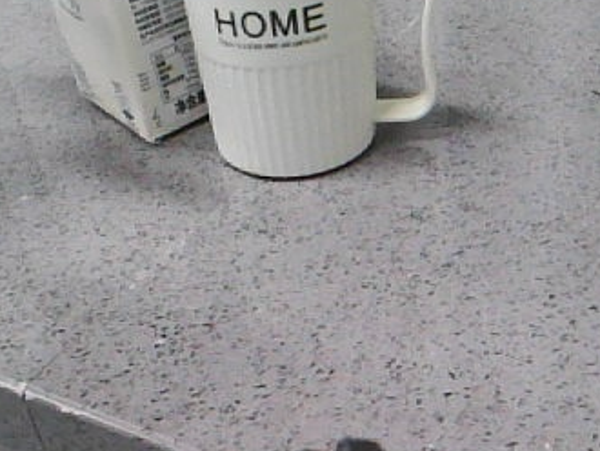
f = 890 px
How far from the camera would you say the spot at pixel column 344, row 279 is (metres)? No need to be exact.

0.33 m

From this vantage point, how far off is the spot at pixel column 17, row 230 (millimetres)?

388 mm

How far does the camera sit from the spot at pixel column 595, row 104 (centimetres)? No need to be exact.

41 cm

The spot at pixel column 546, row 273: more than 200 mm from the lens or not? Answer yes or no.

yes

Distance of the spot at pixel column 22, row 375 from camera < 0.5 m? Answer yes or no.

yes

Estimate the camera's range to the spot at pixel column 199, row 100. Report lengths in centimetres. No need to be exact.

44 cm

